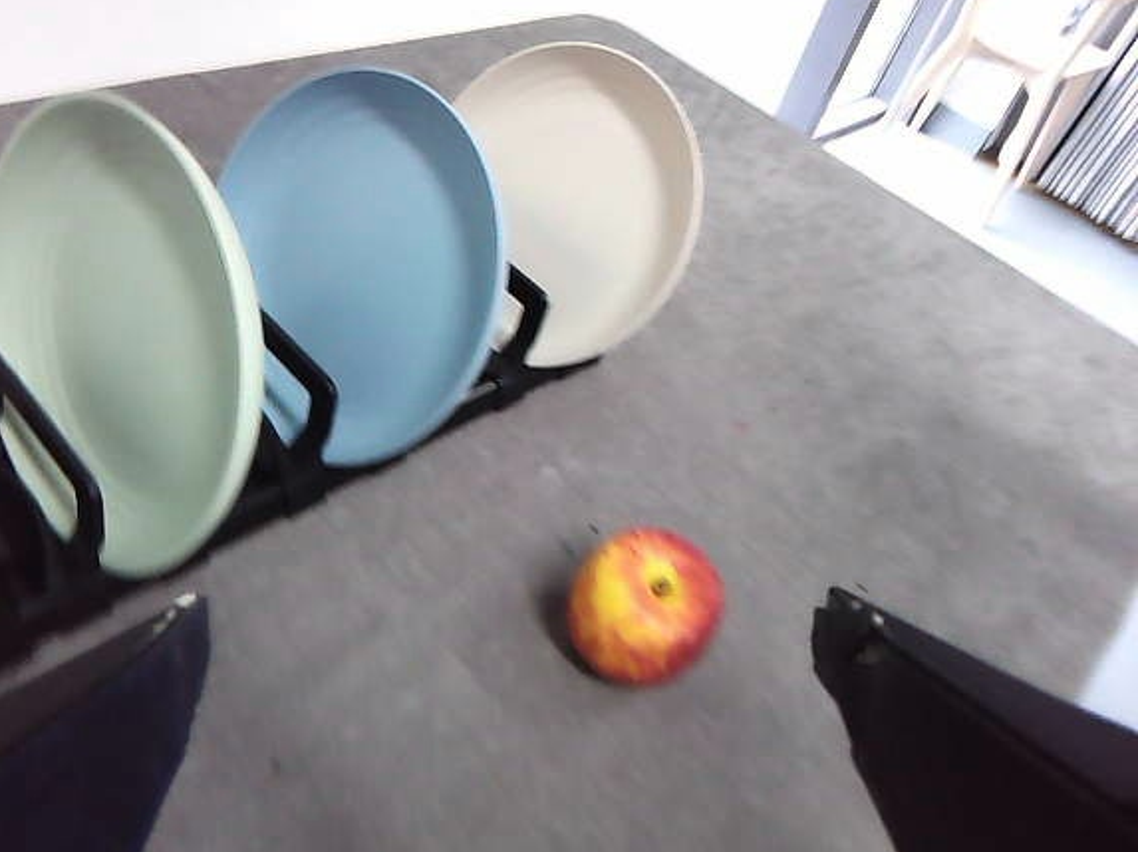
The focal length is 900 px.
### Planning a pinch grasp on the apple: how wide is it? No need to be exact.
77 millimetres

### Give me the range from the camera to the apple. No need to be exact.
418 millimetres

